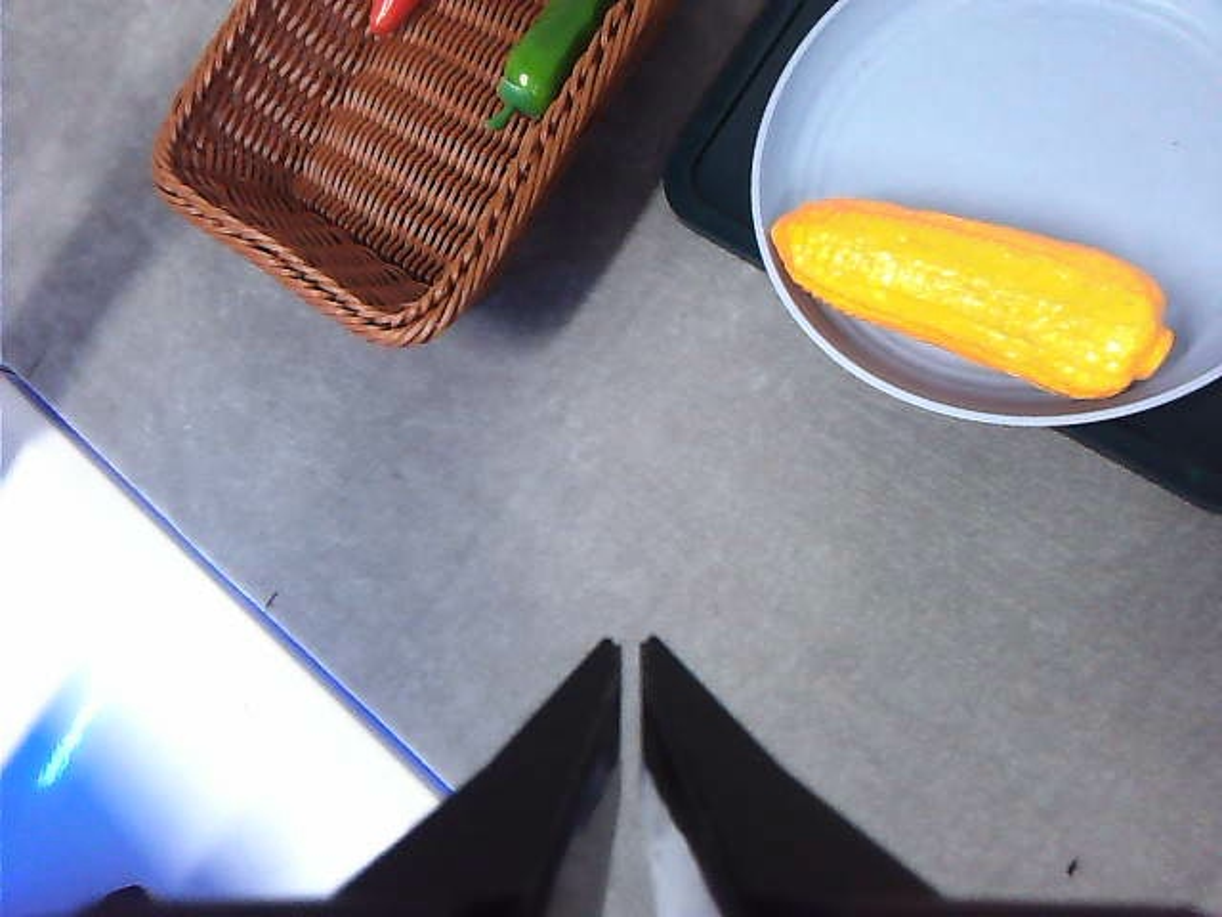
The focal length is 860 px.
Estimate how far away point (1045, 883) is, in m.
0.289
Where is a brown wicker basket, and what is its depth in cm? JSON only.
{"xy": [373, 161], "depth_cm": 42.8}
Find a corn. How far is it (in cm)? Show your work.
Location: (974, 291)
Edge pixels: (778, 222), (1169, 352)
Apparent span = √((1169 − 778)² + (352 − 222)²) = 412 px
Actual span ≈ 13.5 cm
Distance from the camera = focal length × actual span / apparent span = 860 × 13.5 / 412 = 28.2 cm
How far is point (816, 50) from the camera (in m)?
0.336
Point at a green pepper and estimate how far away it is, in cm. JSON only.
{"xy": [545, 58], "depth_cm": 36.5}
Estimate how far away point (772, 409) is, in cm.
35.0
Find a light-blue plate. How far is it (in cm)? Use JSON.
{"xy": [993, 98], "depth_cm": 33.7}
